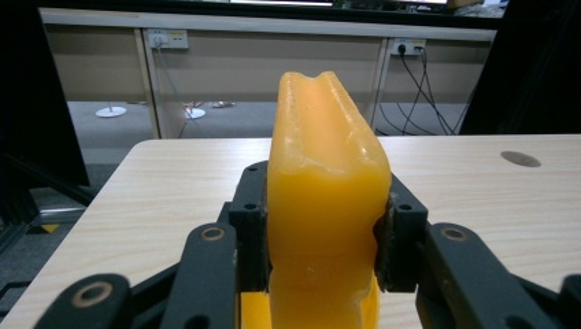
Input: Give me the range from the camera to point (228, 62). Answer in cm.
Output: around 135.8 centimetres
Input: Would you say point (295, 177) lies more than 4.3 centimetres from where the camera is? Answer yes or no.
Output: yes
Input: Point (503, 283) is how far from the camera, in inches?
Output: around 2.1 inches
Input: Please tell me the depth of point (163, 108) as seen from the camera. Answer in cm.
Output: around 140.9 centimetres
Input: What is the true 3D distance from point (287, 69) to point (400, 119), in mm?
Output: around 825 millimetres
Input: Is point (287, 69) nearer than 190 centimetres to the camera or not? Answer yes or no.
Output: yes
